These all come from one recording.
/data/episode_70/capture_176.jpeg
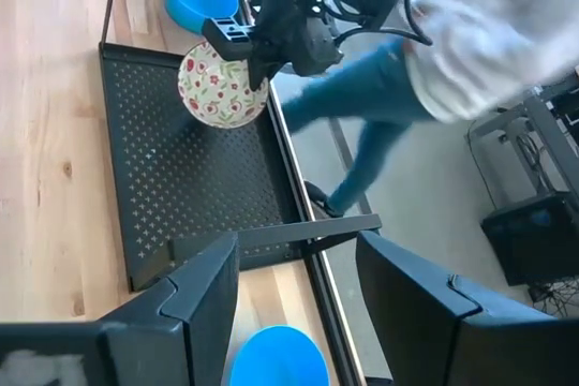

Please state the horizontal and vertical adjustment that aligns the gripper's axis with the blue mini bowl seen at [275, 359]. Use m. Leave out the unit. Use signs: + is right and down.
(-0.009, +0.258)
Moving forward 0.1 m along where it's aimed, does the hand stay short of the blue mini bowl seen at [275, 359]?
yep
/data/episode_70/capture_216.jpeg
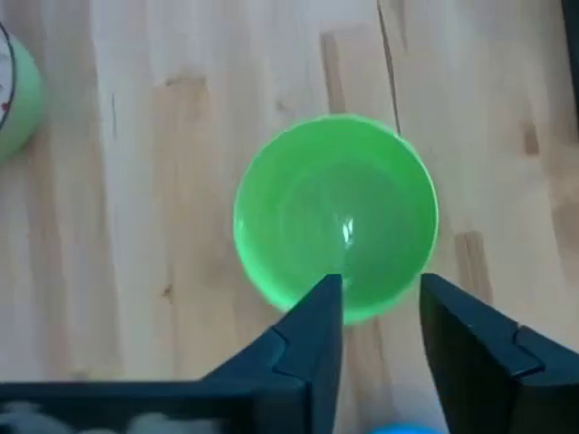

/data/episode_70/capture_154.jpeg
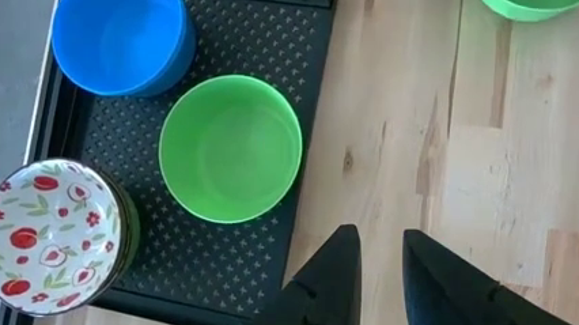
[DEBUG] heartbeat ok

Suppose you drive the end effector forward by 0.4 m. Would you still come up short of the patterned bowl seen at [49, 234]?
nope
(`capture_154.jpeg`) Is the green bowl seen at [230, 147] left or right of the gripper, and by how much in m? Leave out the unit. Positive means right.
-0.112
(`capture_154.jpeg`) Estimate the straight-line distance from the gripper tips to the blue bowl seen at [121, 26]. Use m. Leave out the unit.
0.401
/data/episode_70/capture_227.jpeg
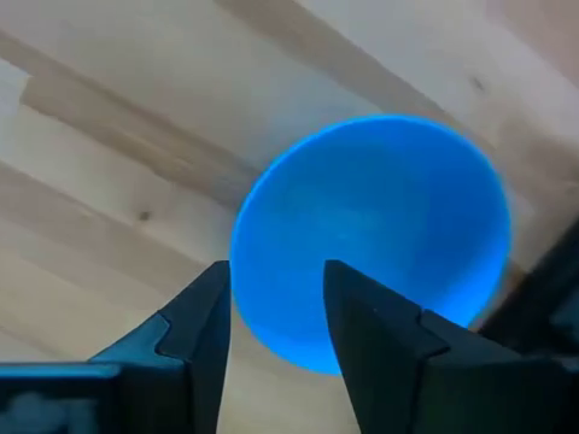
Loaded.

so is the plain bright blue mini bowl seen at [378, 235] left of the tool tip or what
nope
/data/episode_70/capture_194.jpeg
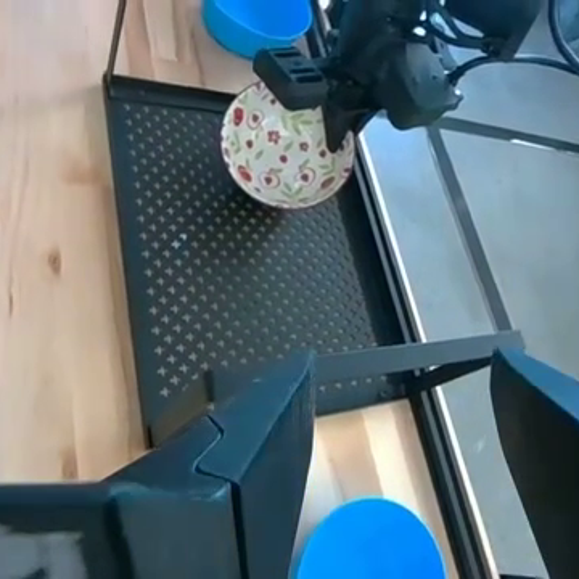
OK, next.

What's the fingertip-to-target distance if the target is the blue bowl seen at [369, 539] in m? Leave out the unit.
0.326
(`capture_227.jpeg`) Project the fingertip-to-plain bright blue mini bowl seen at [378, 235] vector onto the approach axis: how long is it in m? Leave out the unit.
0.093
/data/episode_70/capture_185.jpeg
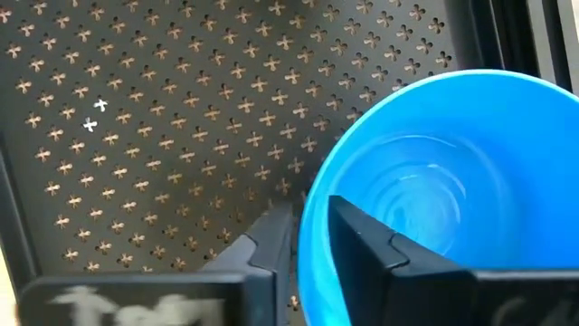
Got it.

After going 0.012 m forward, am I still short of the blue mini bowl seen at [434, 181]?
yep
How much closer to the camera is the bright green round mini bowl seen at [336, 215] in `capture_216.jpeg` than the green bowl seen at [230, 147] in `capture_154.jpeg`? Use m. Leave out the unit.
0.109
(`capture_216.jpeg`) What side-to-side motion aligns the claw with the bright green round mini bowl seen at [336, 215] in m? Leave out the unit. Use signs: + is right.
-0.021
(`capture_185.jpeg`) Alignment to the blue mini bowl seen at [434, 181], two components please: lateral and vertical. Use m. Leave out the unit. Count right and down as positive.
(+0.056, +0.000)
